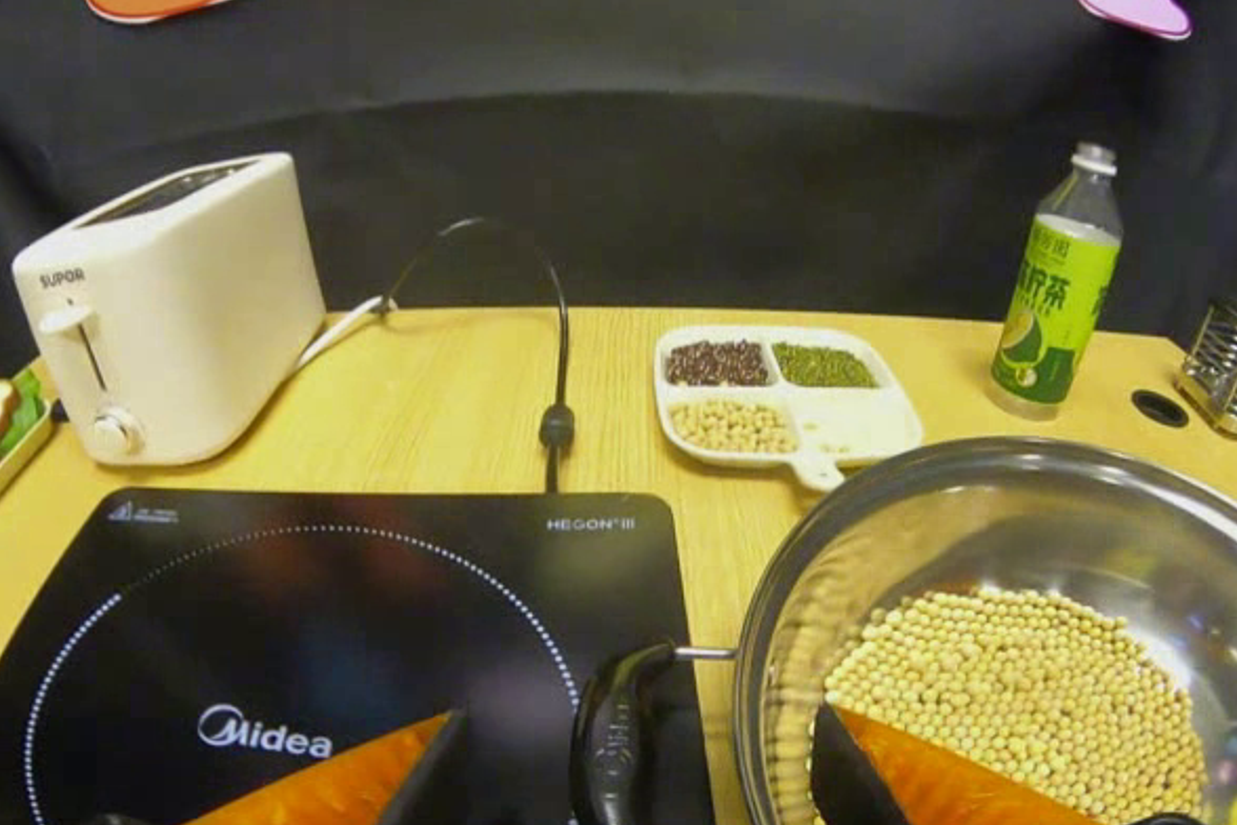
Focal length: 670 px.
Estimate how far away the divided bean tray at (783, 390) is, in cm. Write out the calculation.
Physical size: about 15.9 cm
Edge pixels: (655, 402), (918, 413)
Size in the image = sqrt((918 - 655)^2 + (413 - 402)^2) = 263 px
Depth = focal length * physical size / size in the image = 670 * 15.9 / 263 = 40.5 cm
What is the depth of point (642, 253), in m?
0.59
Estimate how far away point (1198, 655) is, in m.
0.21
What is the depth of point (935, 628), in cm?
24.0
